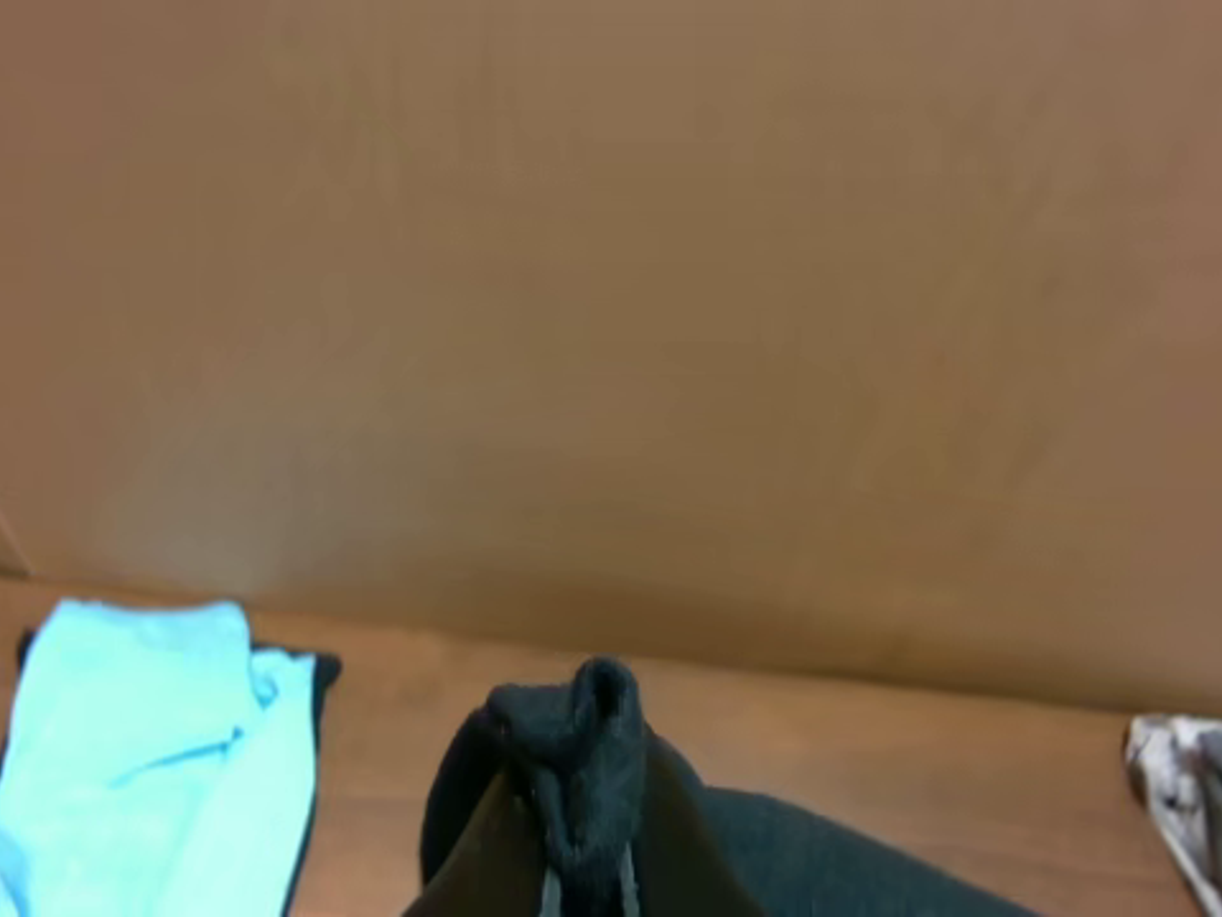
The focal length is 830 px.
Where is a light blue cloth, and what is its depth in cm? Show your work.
Location: (141, 816)
Edge pixels: (3, 759), (314, 759)
Size in pixels = 314 - 3 = 311 px
Actual size ≈ 22.3 cm
Distance from the camera = focal length · actual size / size in pixels = 830 · 22.3 / 311 = 59.5 cm
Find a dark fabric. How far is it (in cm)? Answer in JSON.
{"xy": [622, 793], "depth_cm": 7.3}
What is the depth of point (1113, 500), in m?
0.638
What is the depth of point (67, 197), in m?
0.469
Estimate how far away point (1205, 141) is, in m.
0.445
